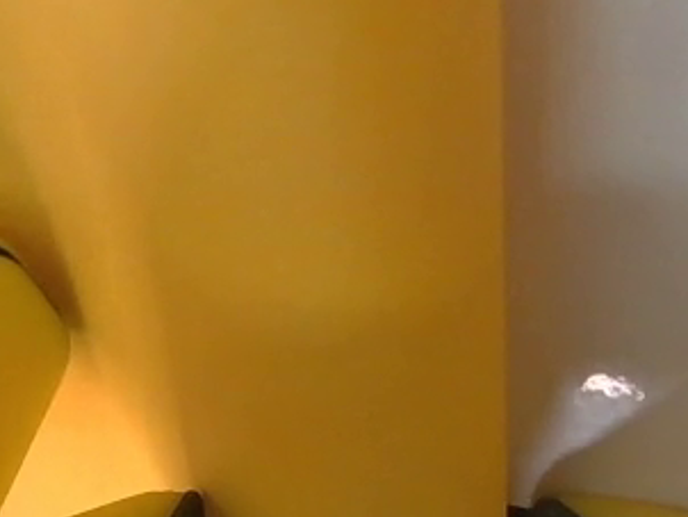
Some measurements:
Under 100mm from the camera, the paper @ <206, 103>?
A: No B: Yes
B
Which one's nearer, the surface at <3, 244> or the surface at <591, 360>?
A: the surface at <591, 360> B: the surface at <3, 244>
A
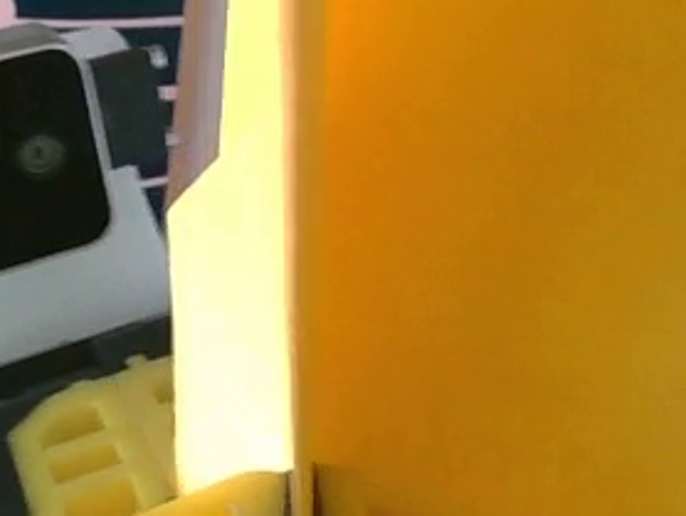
Under 2000mm from the camera, the surface at <188, 127>?
A: No B: Yes
B
Which one's nearer, the surface at <393, 512> or the surface at <75, 495>?
A: the surface at <393, 512> B: the surface at <75, 495>
A
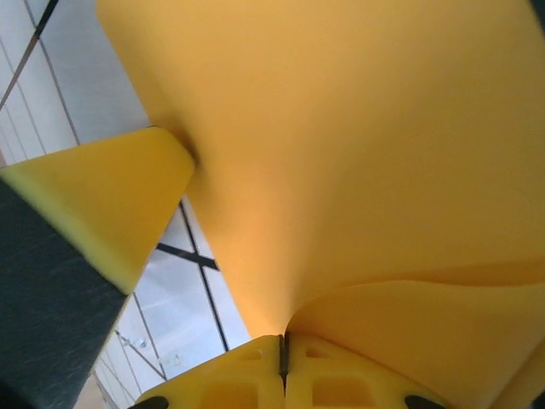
Under 100mm from the camera, the sheet @ <354, 125>?
A: Yes B: No
A
